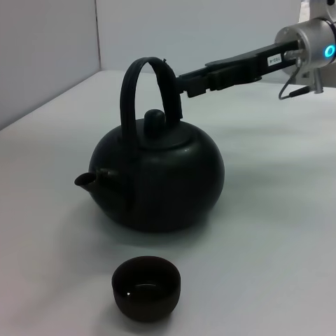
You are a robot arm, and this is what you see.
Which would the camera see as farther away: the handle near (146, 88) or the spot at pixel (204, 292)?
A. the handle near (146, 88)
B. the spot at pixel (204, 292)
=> A.
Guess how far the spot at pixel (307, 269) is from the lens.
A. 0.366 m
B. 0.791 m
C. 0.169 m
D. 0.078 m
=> A.
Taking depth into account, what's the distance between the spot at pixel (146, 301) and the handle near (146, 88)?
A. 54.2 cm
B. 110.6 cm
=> A.
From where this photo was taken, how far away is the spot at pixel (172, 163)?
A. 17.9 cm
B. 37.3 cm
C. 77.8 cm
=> B.
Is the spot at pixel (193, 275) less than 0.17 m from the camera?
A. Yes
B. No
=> B.
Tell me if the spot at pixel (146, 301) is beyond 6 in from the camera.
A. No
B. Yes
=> B.
